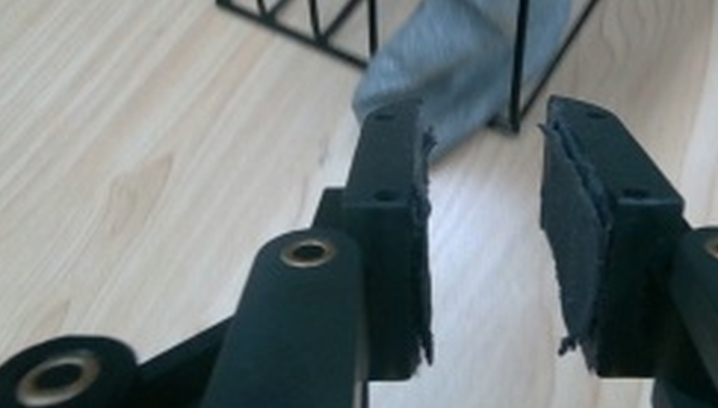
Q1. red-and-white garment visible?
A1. no

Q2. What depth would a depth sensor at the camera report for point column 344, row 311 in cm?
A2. roughly 6.8 centimetres

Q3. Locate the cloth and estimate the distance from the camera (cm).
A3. column 465, row 28, 20.3 centimetres

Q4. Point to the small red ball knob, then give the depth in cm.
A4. no small red ball knob in this image

